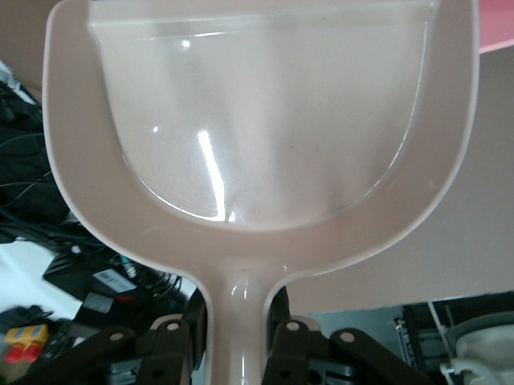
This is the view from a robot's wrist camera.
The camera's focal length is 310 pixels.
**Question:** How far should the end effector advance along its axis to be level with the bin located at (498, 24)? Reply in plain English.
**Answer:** The fingertips would draw level with the bin located at (498, 24) after a forward move of 8.6 cm.

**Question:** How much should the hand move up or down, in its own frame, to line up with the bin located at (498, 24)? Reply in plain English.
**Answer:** For the arm to point straight at the bin located at (498, 24), its up/down shift in the gripper's own frame is 18.5 cm up.

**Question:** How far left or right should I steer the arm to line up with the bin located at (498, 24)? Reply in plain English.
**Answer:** I need to move sideways to line up with the bin located at (498, 24), and the move is 19.0 cm right.

